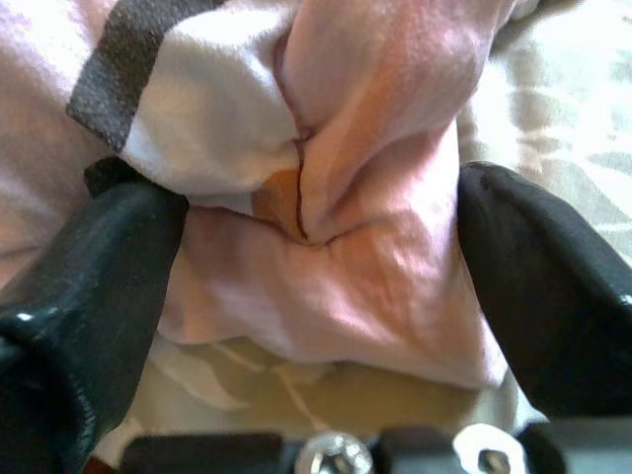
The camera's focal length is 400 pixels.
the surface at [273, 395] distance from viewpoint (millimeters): 117
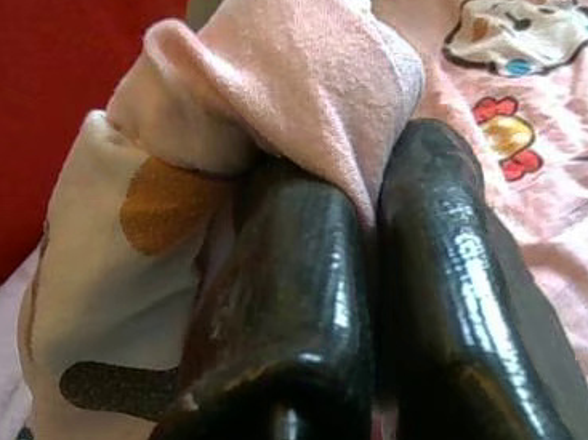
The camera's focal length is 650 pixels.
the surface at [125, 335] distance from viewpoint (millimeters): 98
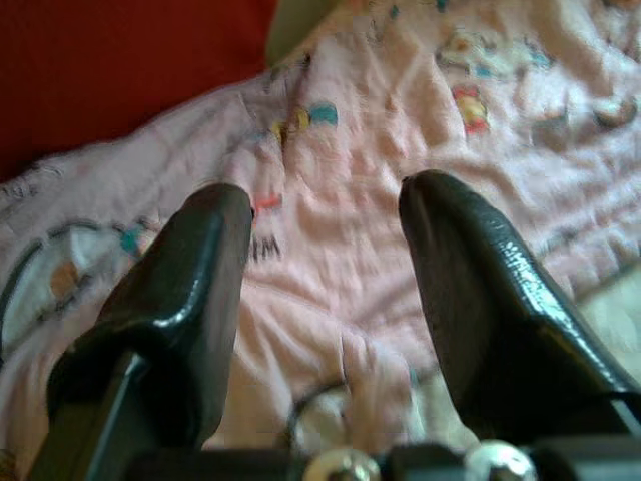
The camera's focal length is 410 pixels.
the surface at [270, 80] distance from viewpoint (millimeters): 677
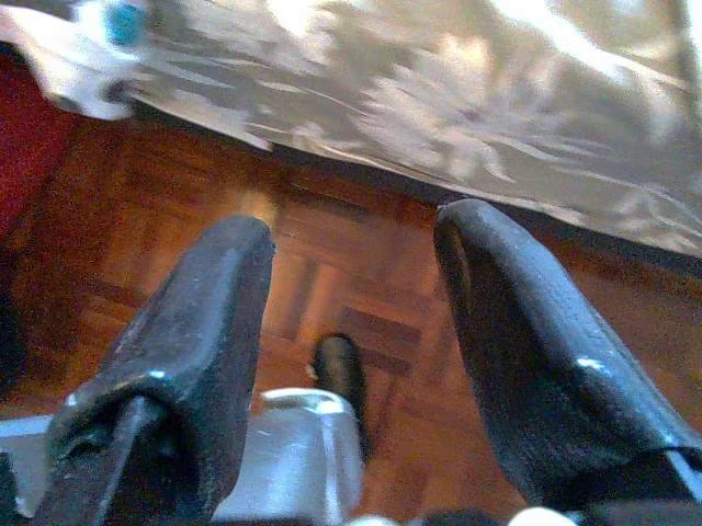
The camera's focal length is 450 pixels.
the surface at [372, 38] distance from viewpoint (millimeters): 291
